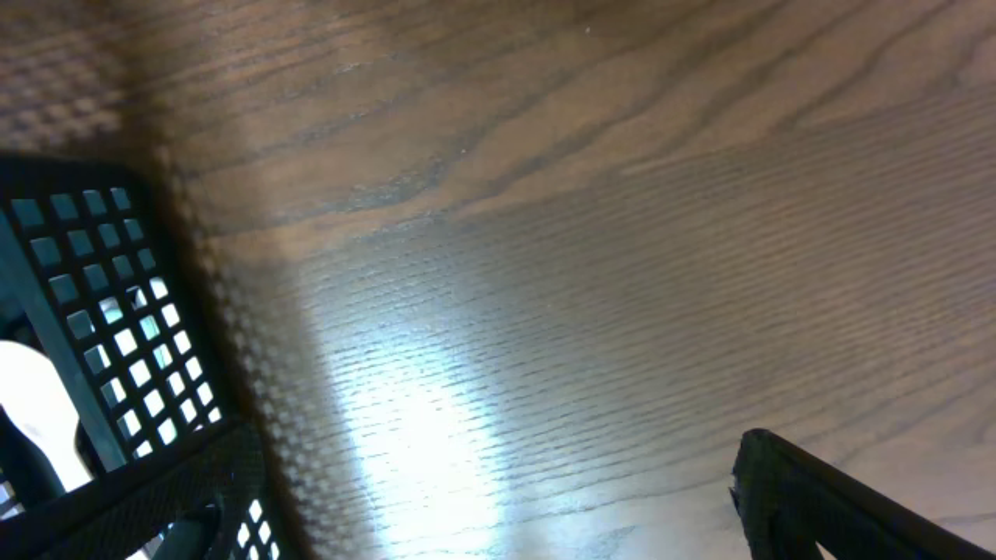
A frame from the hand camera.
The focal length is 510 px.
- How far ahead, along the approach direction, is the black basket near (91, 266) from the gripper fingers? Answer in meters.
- 0.082 meters.
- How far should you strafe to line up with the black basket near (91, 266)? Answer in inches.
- 5.4 inches to the left.
